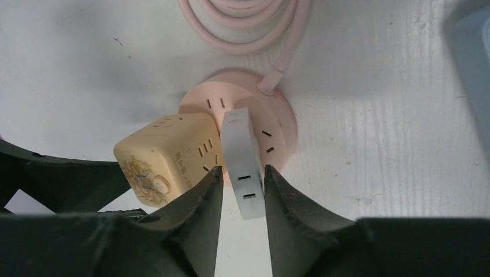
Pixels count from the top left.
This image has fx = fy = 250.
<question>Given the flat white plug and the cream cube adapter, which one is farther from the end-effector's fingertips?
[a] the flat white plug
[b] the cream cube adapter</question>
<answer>b</answer>
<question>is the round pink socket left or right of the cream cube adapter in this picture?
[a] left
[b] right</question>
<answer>b</answer>
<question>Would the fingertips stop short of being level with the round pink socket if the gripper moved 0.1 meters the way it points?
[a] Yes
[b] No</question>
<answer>b</answer>
